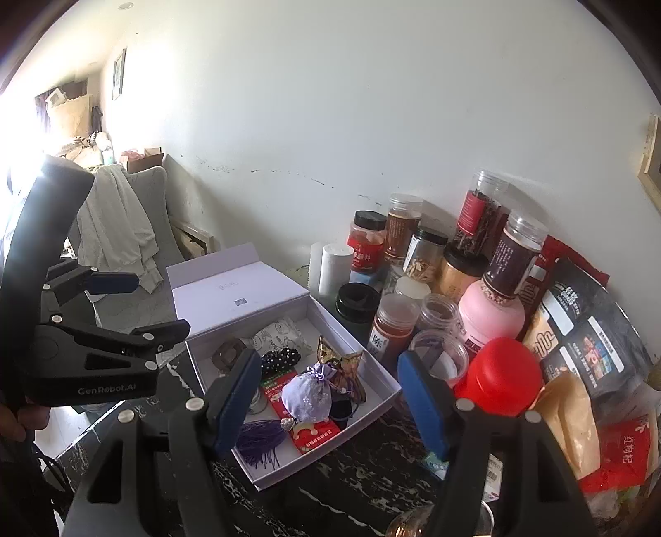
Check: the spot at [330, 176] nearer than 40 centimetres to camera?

no

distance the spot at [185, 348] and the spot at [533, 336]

That's roughly 55.1 centimetres.

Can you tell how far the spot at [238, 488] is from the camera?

21.9 centimetres or so.

